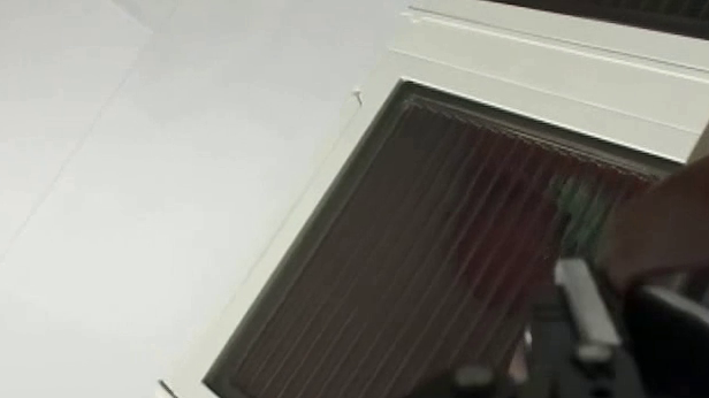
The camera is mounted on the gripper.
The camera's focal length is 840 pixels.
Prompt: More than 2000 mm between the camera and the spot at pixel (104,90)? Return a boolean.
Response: False

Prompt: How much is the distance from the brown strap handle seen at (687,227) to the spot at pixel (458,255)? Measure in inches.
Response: Around 10.2 in

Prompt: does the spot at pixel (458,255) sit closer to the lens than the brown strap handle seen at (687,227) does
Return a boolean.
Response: False

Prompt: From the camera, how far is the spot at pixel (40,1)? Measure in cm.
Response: Around 172.4 cm

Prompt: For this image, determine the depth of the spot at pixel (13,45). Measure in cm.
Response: Around 169.4 cm

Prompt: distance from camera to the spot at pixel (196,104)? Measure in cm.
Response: Around 119.0 cm

